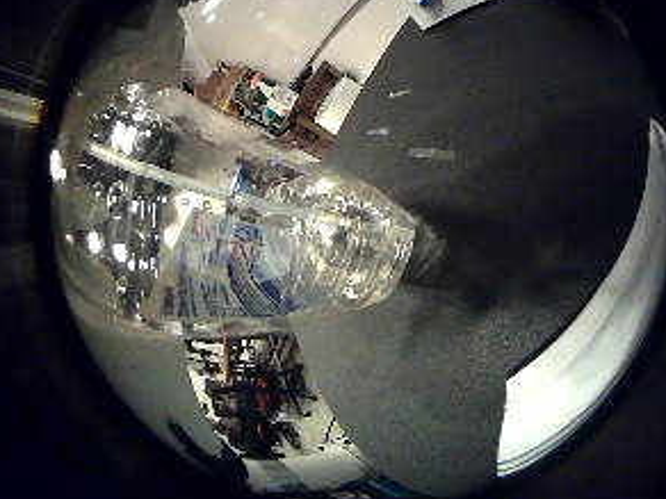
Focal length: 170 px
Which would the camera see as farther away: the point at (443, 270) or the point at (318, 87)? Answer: Probably the point at (318, 87).
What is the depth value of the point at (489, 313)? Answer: About 73 millimetres.
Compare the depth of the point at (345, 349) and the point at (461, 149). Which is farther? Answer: Looks like the point at (345, 349).
